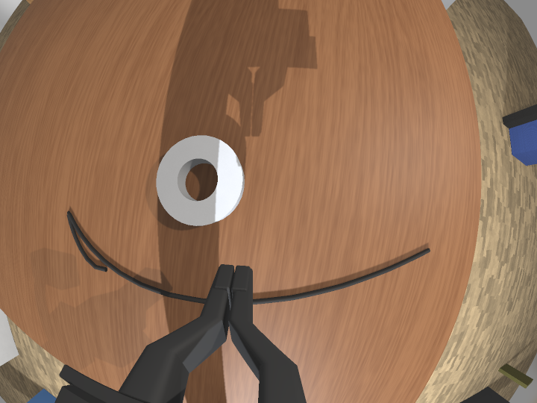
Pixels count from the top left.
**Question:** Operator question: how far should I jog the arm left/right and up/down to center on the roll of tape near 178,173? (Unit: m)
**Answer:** 0.054 m to the left and 0.031 m up

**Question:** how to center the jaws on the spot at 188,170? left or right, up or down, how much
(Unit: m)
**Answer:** 0.052 m to the left and 0.028 m up

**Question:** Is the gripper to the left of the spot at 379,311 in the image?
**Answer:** Yes

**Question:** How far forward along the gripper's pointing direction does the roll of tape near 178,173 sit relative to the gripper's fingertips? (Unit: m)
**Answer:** Around 0.074 m

